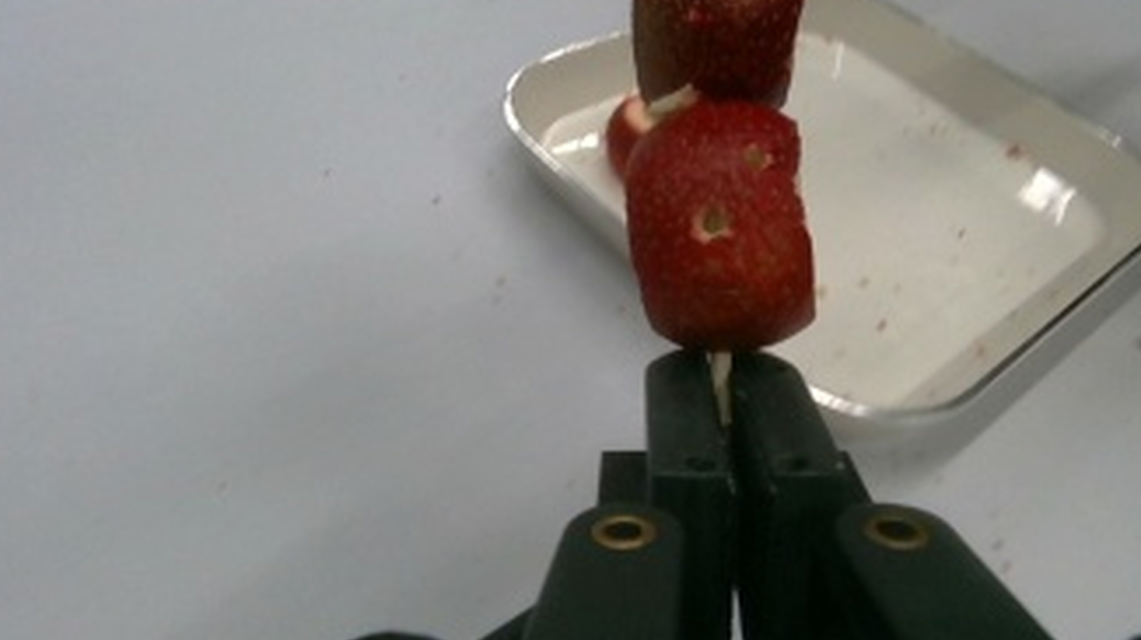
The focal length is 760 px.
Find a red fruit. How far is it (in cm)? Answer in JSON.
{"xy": [715, 218], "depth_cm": 7.6}
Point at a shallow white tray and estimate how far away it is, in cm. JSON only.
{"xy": [985, 204], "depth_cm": 22.5}
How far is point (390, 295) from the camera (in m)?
0.184
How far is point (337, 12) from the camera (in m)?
0.258
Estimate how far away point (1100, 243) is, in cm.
22.1
